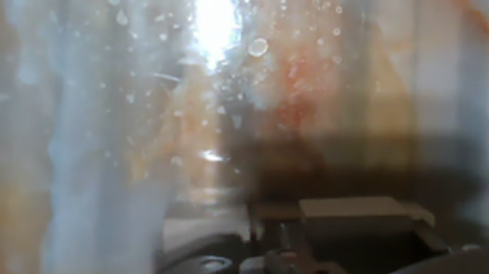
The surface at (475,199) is 0.0 centimeters above the table.
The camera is 26.5 centimeters above the table.
